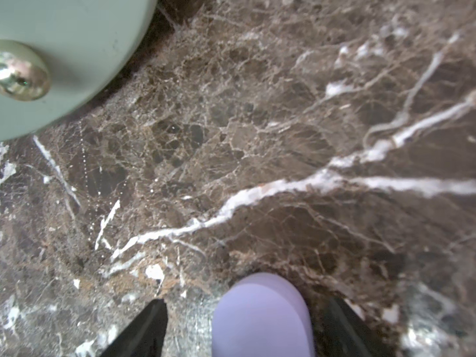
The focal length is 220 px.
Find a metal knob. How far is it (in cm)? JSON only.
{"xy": [14, 68], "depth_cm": 9.7}
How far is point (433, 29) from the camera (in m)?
0.091
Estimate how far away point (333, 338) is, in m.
0.090
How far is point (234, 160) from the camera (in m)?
0.120
